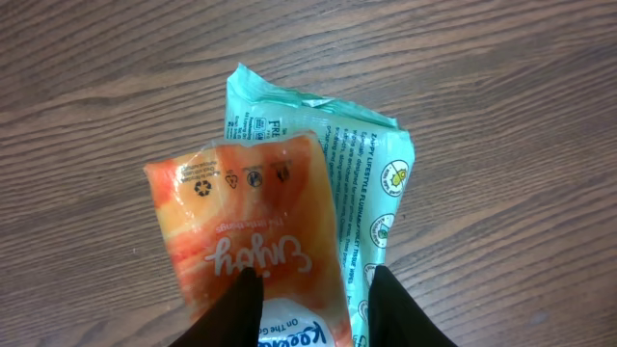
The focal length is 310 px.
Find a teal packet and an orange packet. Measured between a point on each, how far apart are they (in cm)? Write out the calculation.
Teal packet: at (271, 111), depth ≈ 11.1 cm
Orange packet: at (243, 197), depth ≈ 9.0 cm
Difference in the image plane ≈ 2.9 cm
Depth difference = 11.1 - 9.0 = 2.1 cm
Straight-line distance = √(difference in the image plane² + depth difference²) = √(2.9² + 2.1²) = 3.6 cm
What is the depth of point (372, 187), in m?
0.106
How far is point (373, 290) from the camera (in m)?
0.081
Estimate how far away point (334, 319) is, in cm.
9.8
